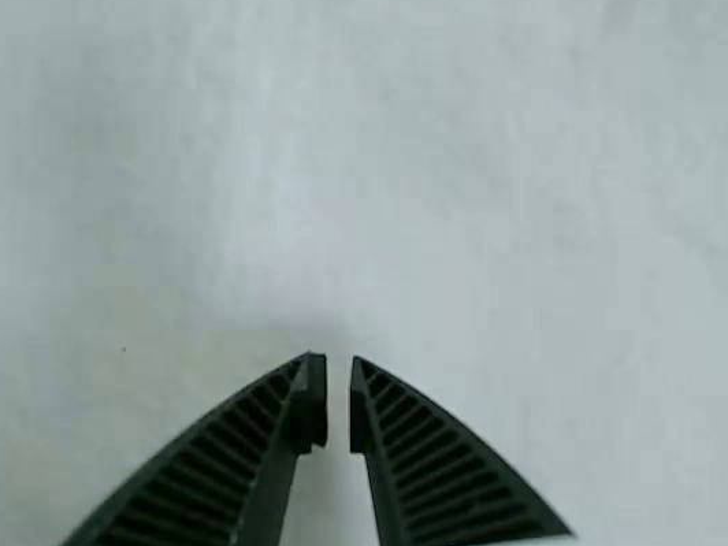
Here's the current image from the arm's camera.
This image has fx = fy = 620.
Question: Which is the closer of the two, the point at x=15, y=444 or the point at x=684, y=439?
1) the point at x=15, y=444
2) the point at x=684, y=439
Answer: 2

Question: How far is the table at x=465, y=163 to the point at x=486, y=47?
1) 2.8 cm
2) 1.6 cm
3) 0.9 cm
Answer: 1

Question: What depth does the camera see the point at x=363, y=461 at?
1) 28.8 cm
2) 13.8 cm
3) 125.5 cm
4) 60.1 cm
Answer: 2

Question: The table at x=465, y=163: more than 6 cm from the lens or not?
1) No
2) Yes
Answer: 2

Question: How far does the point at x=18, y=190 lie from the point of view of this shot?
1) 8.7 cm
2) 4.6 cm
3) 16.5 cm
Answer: 3

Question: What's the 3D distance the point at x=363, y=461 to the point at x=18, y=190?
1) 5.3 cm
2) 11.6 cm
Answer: 2

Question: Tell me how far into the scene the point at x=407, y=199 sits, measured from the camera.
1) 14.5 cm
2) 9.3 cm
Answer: 1

